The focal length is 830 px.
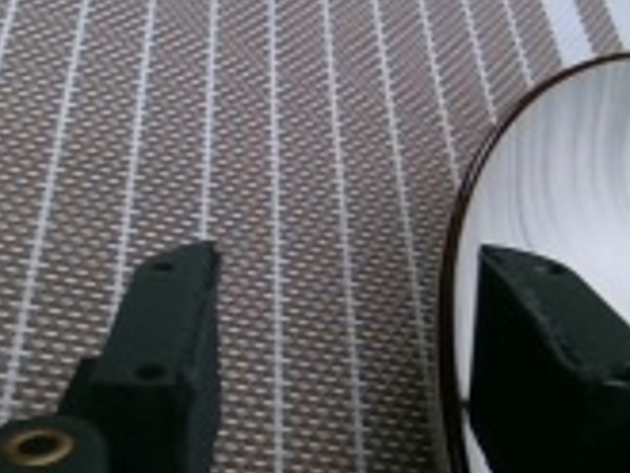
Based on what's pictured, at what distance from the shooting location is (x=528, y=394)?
0.08m

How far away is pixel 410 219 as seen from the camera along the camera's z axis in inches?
6.16

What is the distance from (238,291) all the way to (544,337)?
0.209 ft

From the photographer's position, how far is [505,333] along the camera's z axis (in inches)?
3.40

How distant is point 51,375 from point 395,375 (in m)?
0.05

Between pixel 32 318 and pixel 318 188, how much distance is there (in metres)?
0.06

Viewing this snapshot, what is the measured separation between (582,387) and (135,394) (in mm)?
38

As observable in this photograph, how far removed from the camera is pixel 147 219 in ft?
0.44

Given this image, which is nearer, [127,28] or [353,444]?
[353,444]

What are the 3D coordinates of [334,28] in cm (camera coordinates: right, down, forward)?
(0.4, -4.5, 18.4)

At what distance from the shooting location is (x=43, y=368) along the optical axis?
0.11 m

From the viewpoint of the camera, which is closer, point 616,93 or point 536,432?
point 536,432

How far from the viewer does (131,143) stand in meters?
0.14

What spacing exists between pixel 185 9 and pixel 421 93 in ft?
0.17

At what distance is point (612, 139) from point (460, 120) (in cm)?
3.4

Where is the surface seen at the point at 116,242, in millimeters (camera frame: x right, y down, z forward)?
(-31, 1, 129)

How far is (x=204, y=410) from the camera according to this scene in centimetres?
8.1

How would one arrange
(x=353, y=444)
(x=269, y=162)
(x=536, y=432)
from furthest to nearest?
(x=269, y=162) > (x=353, y=444) > (x=536, y=432)

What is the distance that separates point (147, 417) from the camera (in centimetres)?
7.1

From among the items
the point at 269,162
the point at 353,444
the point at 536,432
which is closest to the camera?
the point at 536,432

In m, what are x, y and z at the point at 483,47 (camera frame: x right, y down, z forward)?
(0.040, -0.045, 0.200)

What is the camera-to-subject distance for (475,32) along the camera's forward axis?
20.3 cm
